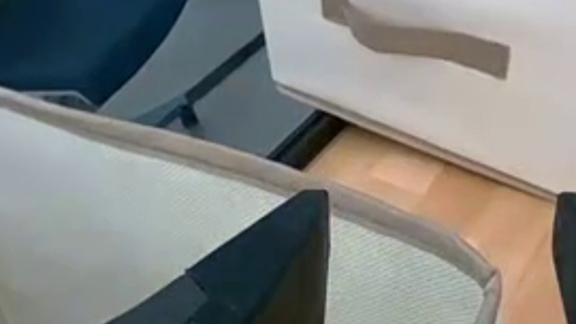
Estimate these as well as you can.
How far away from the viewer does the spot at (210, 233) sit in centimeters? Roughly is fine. 26 centimeters
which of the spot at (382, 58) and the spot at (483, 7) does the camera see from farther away the spot at (382, 58)
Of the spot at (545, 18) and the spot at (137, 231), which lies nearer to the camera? the spot at (137, 231)
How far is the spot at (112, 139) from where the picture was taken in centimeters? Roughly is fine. 27 centimeters
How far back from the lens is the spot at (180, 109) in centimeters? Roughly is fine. 242 centimeters
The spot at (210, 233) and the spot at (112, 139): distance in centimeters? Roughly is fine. 5 centimeters
